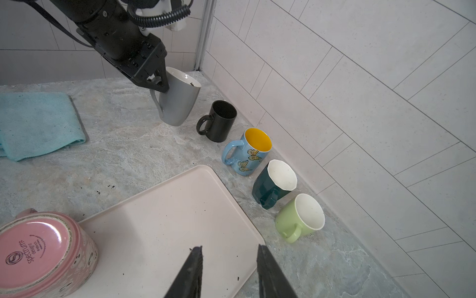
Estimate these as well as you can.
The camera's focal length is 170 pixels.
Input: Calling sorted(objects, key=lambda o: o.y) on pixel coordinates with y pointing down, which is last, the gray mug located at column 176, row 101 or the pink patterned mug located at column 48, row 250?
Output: The pink patterned mug
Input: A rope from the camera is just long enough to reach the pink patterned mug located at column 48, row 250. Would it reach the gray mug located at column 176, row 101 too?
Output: No
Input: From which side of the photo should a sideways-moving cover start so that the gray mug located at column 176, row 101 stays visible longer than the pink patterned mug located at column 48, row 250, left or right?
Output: Left
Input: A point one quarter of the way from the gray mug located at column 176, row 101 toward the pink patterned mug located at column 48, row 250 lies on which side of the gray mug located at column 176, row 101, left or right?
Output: Left
